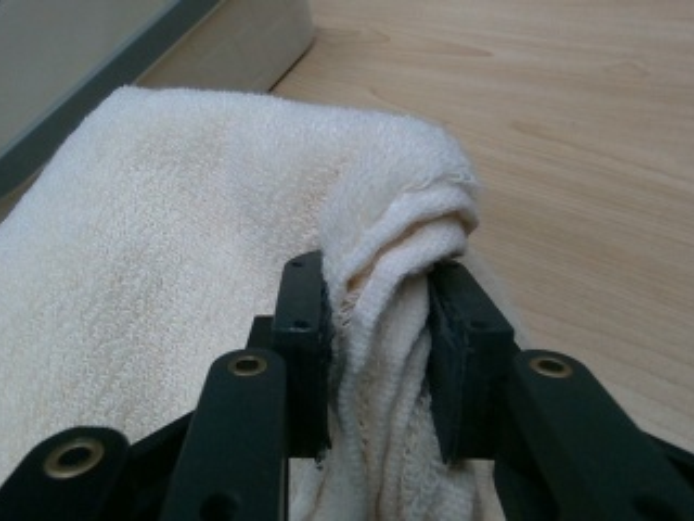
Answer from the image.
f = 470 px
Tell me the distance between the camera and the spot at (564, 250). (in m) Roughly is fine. 0.21 m.
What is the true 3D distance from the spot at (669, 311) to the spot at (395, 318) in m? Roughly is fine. 0.15 m.
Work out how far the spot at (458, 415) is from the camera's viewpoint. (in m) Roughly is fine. 0.08 m.
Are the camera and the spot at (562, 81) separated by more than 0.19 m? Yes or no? Yes.
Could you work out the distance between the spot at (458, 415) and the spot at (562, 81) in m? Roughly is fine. 0.25 m.
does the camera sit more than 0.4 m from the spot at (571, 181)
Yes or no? No.
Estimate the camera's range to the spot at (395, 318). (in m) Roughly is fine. 0.09 m.
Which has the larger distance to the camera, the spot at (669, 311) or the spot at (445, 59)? The spot at (445, 59).
